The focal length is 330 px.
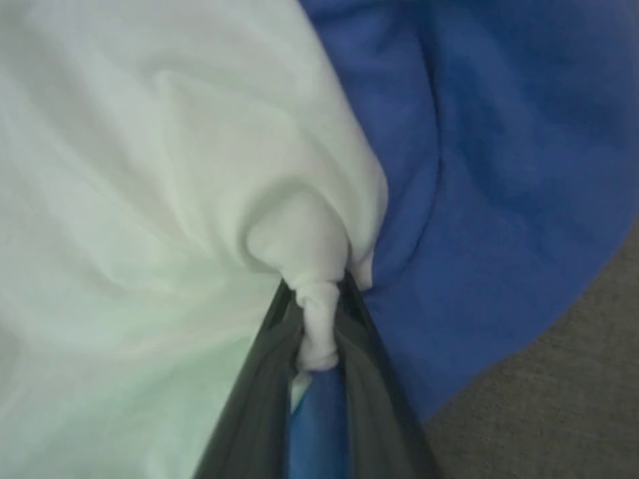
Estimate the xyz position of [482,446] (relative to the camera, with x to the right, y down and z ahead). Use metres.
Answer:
(0.054, 0.069, 0.107)

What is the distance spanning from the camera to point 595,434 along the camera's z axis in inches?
3.98

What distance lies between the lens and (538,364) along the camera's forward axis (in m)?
0.11

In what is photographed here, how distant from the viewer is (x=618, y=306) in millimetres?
107

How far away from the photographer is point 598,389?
103 millimetres

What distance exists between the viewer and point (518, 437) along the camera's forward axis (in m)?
0.11

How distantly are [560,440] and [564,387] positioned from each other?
0.055ft

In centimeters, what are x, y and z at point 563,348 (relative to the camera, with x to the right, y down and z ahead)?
(8.3, 3.7, 10.8)

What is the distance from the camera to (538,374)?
0.11 metres

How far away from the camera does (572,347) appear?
0.11 m

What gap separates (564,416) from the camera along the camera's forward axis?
10.4 cm

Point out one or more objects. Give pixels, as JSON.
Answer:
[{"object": "garment", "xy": [106, 200]}]
